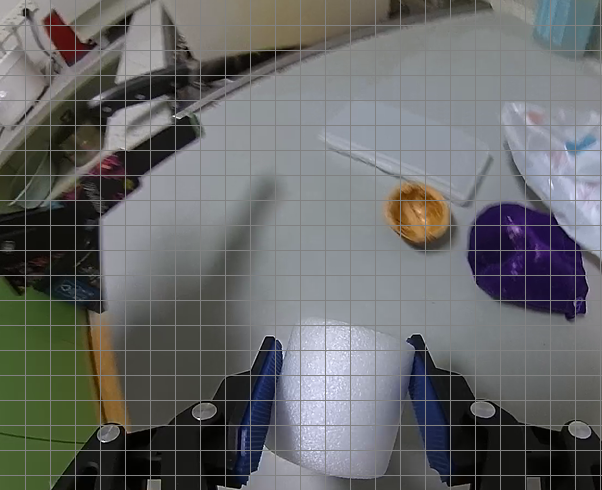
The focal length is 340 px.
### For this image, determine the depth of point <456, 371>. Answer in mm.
144

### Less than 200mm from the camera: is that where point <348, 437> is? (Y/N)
Y

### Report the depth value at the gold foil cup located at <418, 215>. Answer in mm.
178

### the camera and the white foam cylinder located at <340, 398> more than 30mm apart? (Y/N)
Y

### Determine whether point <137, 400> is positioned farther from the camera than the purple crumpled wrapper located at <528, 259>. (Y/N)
Y

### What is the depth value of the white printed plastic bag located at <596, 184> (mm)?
135

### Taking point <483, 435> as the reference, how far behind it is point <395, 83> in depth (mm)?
190

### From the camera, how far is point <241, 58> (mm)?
326

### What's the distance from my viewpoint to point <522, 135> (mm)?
143

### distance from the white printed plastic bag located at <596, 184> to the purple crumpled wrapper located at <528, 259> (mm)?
75

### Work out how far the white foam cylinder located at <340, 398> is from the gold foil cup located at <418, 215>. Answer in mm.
123

